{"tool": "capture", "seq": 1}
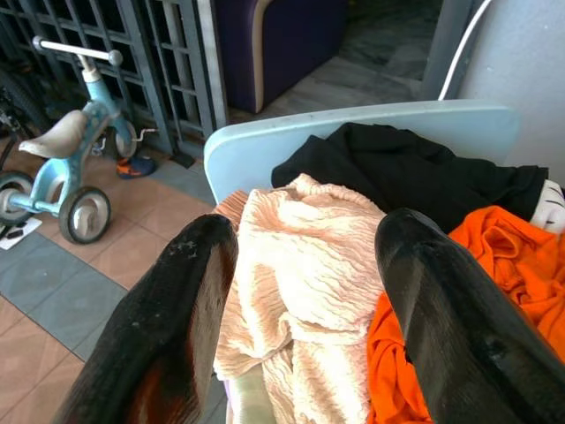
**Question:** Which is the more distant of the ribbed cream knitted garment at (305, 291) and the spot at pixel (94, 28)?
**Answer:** spot at pixel (94, 28)

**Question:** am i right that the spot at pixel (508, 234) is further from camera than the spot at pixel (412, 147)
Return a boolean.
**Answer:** False

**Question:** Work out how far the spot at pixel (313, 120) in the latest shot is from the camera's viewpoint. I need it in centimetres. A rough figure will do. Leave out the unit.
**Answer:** 37

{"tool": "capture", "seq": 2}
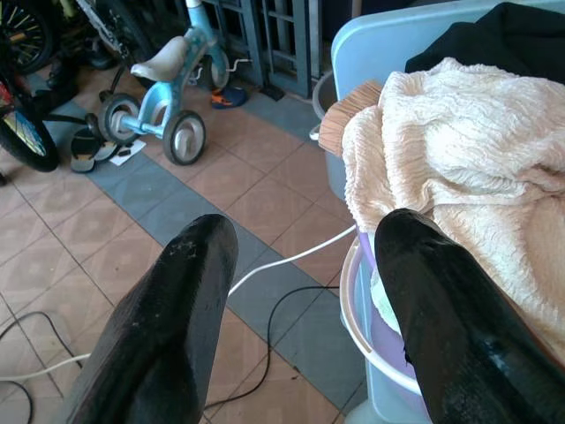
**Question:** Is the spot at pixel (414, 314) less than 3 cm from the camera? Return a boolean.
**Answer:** False

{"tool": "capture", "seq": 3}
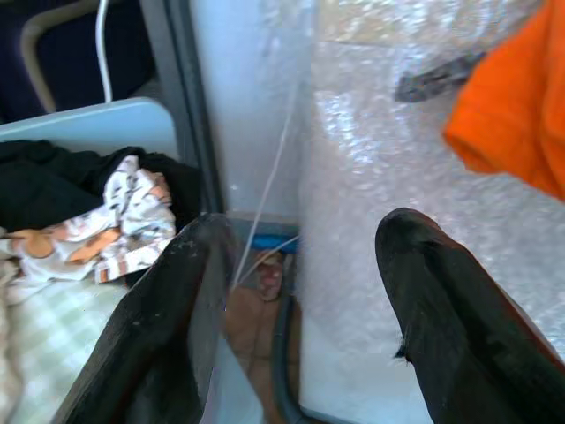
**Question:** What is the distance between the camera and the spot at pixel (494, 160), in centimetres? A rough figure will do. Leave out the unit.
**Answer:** 21

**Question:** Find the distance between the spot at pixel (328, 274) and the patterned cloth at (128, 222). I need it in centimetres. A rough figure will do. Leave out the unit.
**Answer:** 20

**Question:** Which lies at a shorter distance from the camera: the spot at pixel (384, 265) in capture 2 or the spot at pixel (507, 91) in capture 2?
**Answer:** spot at pixel (384, 265) in capture 2

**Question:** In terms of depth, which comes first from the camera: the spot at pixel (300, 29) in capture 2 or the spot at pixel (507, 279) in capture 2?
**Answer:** spot at pixel (507, 279) in capture 2

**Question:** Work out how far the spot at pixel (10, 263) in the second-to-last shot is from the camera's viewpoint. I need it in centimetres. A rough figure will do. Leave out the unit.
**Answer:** 100

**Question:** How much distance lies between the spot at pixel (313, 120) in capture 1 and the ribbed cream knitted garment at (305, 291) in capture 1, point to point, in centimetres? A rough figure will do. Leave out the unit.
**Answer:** 20

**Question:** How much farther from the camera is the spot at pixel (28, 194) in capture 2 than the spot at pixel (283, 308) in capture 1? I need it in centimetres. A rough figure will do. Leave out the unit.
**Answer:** 90

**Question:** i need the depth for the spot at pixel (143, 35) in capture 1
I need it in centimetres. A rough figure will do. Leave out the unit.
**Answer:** 100

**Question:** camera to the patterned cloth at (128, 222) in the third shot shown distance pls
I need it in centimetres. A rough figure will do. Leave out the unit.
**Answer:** 32

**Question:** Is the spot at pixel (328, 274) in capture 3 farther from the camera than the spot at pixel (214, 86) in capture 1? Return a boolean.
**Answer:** False

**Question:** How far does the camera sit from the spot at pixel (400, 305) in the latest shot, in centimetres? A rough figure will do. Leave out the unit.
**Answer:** 9

